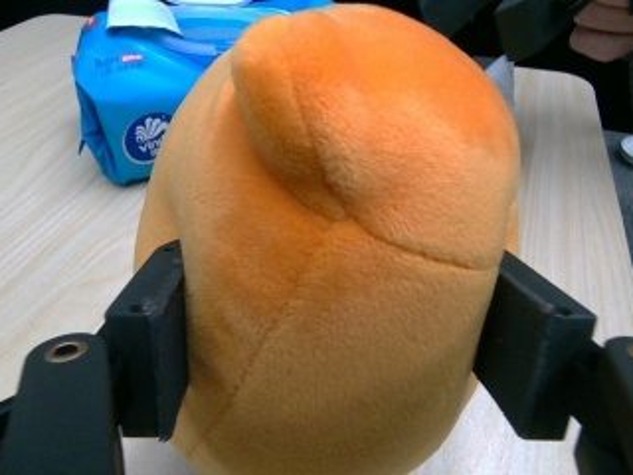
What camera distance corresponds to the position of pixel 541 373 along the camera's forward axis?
7.2 centimetres

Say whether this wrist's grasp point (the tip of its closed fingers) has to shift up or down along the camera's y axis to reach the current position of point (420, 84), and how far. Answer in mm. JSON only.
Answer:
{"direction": "up", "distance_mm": 30}

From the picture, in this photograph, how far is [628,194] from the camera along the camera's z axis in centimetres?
126.2

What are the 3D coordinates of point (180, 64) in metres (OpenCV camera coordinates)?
(-0.076, -0.097, 0.237)

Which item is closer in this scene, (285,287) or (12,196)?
(285,287)

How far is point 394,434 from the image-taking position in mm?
76

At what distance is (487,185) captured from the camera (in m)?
0.07

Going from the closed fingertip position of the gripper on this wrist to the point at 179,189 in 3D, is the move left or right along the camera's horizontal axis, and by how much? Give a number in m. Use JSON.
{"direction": "left", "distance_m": 0.027}

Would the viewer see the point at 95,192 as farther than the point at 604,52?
Yes

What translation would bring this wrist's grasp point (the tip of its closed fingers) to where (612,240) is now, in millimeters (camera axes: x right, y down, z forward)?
(152, -6, 119)

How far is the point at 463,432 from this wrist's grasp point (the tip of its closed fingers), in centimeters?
9.4

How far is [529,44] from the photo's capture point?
199 mm

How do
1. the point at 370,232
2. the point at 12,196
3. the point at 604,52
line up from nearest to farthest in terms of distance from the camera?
the point at 370,232 < the point at 604,52 < the point at 12,196

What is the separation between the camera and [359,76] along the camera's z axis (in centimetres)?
6.2

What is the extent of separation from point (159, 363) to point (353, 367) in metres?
0.03

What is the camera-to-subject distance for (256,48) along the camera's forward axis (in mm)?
60

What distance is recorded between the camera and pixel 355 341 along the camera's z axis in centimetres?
6.8

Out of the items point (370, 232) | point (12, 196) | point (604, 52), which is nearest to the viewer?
point (370, 232)

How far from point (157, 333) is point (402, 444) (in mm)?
48

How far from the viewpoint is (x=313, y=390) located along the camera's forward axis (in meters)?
0.07

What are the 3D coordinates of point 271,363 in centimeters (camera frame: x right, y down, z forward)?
(-0.7, 2.1, 7.0)

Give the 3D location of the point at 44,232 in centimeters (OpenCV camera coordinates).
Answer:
(-15.3, -0.3, 23.0)

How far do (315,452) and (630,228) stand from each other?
1366mm

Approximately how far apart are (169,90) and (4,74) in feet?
0.87

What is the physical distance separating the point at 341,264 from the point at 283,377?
0.02 m

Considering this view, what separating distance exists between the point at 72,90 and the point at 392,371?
388 mm

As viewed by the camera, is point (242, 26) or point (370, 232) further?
point (242, 26)
